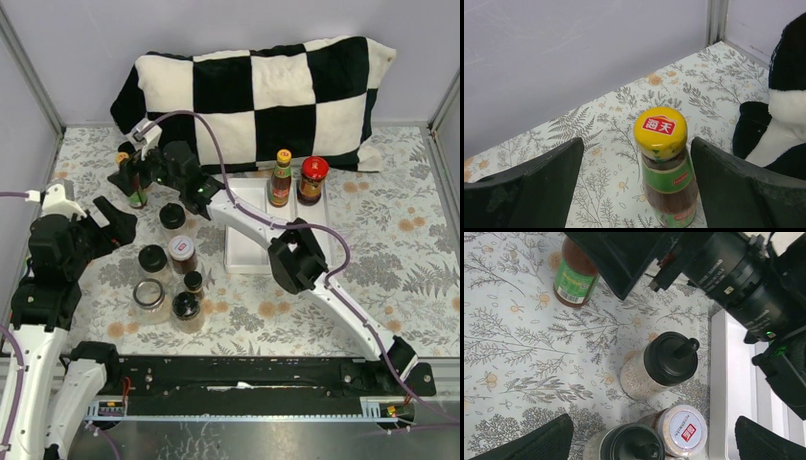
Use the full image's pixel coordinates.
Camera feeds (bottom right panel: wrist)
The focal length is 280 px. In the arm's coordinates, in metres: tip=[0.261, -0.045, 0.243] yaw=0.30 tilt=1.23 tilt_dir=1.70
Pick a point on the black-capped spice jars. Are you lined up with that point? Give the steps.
Black-capped spice jars: at (632, 453)
Spot straight below the gripper: (573, 450)
Offset right in the image ≈ 0.037 m
Offset up in the image ≈ -0.010 m
Image right, in the arm's axes = (cos(yaw), sin(yaw)) = (cos(0.30), sin(0.30)) = (0.955, 0.296)
Image up, in the arm's axes = (-sin(yaw), cos(yaw)) = (-0.296, 0.955)
Move = offset right × image right + offset up × image up = 0.037 × (0.955, 0.296) + (-0.010) × (-0.296, 0.955) = (0.038, 0.001) m
Goal = tip + move = (0.261, -0.045) + (0.038, 0.001) = (0.299, -0.044) m
Distance to move = √(0.038² + 0.001²) = 0.038 m
Lined up (within 0.02 m)? 0.038 ≥ 0.02, so no
